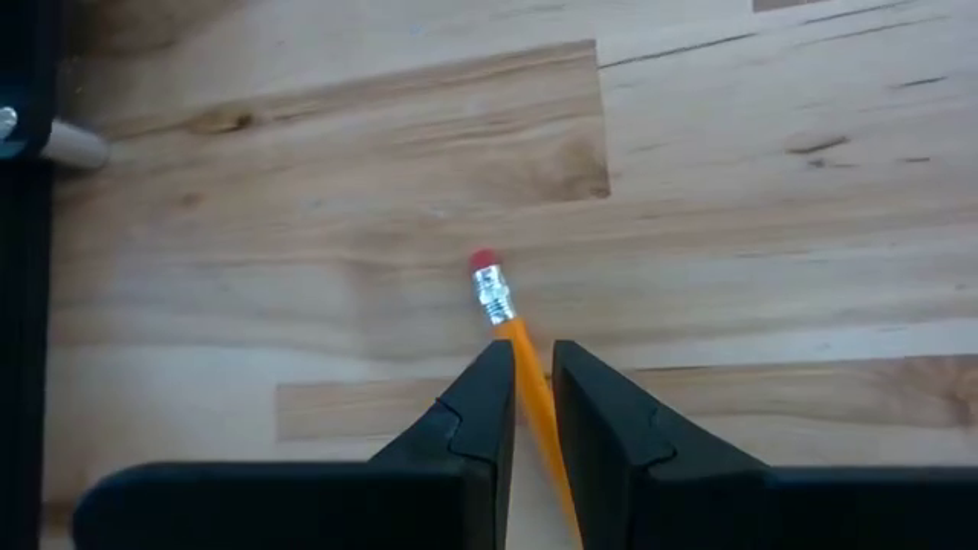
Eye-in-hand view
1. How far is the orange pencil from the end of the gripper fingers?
approximately 2.8 centimetres
